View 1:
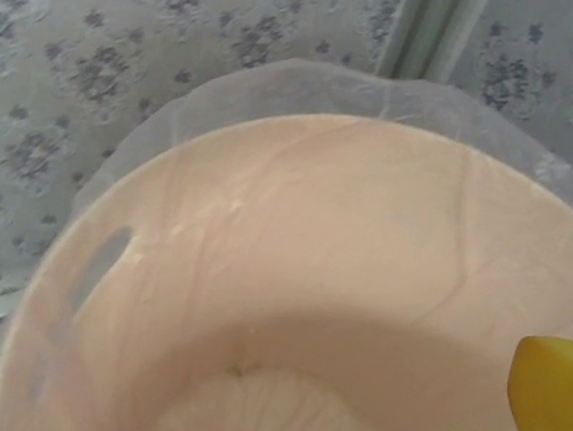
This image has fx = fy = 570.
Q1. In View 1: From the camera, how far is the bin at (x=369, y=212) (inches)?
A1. 12.7

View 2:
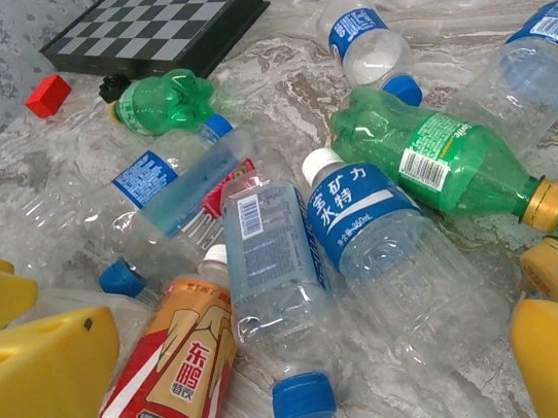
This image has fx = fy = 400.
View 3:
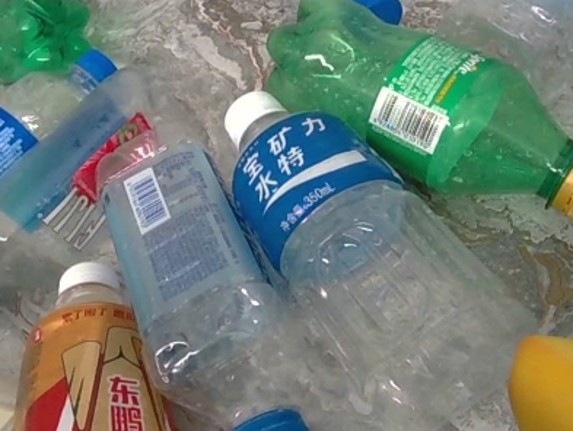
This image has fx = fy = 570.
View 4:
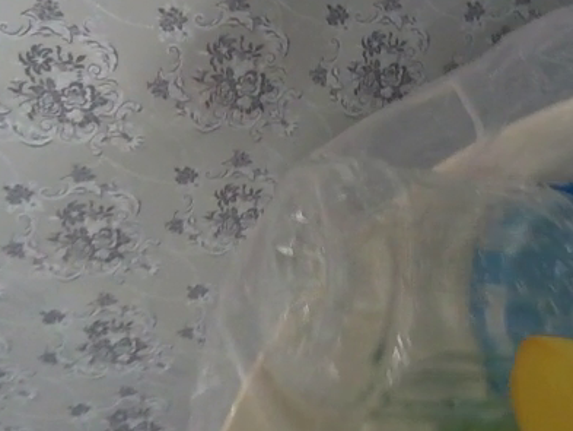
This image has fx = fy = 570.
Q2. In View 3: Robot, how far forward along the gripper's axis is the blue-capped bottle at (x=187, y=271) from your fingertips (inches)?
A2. 4.5

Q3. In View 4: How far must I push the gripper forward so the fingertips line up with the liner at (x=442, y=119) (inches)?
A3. 3.4

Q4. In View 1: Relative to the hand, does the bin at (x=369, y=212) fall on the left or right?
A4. right

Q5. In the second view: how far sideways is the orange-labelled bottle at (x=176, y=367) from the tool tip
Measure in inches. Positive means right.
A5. -2.8

